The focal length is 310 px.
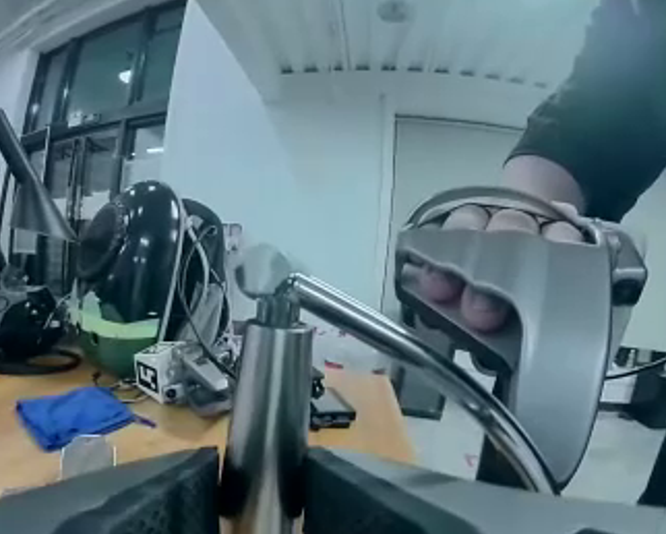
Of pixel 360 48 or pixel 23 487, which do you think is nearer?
pixel 23 487

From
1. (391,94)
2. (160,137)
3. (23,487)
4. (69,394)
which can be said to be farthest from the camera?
(160,137)

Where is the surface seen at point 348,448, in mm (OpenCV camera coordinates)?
(32, 262, 418)

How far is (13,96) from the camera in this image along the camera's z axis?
3018 mm

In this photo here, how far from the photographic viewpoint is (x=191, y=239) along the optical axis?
59.2 cm

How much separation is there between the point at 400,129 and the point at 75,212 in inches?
162.00

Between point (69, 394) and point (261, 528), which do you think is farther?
point (69, 394)

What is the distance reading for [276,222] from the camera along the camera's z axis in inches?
114.13

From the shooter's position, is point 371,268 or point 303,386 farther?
point 371,268

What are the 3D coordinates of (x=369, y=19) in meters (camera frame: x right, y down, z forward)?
(0.347, -1.836, 2.089)

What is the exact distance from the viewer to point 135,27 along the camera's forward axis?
10.646 ft

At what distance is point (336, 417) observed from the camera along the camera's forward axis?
49.0 cm

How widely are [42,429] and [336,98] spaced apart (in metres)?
3.21

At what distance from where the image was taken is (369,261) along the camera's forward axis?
289.1 centimetres

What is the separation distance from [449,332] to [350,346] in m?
2.73

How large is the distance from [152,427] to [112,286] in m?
0.28

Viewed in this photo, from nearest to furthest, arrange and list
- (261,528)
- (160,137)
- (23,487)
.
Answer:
(261,528)
(23,487)
(160,137)

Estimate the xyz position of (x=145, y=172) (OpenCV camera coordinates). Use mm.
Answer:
(-2192, -1201, 3276)

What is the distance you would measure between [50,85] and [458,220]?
19.711 ft

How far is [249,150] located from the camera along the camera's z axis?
2.90 m

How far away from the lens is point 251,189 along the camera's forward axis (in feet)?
9.51

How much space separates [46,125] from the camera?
3.29 m

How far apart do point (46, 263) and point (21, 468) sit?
15.270 ft
